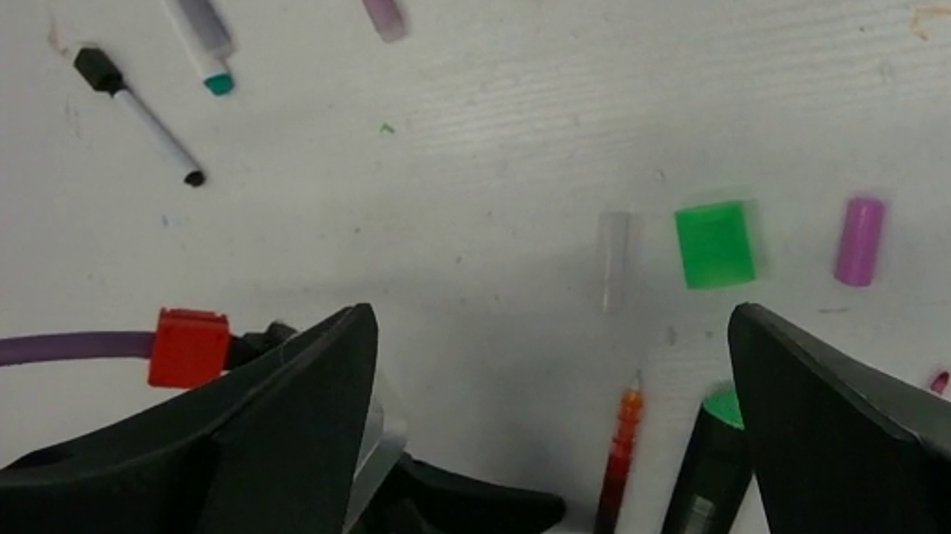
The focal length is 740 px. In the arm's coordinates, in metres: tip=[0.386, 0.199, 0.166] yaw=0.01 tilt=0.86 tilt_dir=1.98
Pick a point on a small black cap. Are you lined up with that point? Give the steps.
Small black cap: pixel (93, 66)
Where the gripper would land if it went straight down: (708, 222)
Offset right in the image ≈ -0.333 m
Offset up in the image ≈ 0.071 m
Image right, in the arm's axes = (cos(yaw), sin(yaw)) = (cos(0.01), sin(0.01)) = (1.000, 0.010)
Image up, in the arm's axes = (-sin(yaw), cos(yaw)) = (-0.010, 1.000)
Move = offset right × image right + offset up × image up = -0.333 × (1.000, 0.010) + 0.071 × (-0.010, 1.000) = (-0.334, 0.068) m
Goal = tip + move = (0.386, 0.199) + (-0.334, 0.068) = (0.052, 0.267) m
Length of the move = √((-0.334)² + 0.068²) = 0.341 m
Lined up (within 0.02 m)? 0.341 ≥ 0.02, so no
